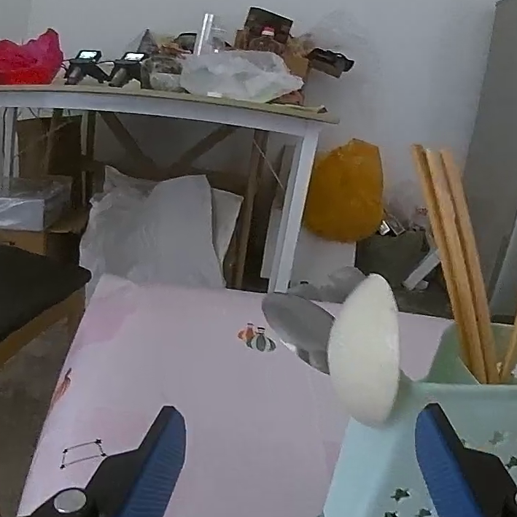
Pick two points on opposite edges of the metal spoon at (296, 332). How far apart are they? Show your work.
True span ≈ 2.6 cm
Edge pixels: (286, 347), (317, 306)
Apparent span = sqrt((317 - 286)^2 + (347 - 306)^2) = 51 px
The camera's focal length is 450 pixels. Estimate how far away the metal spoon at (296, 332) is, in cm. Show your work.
Distance from the camera = focal length * true span / apparent span = 450 * 2.6 / 51 = 22.9 cm
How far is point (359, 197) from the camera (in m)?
1.72
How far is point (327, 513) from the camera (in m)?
0.23
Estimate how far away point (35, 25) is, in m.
1.70
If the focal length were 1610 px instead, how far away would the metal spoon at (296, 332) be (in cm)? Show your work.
Distance from the camera = focal length * true span / apparent span = 1610 * 2.6 / 51 = 82.1 cm
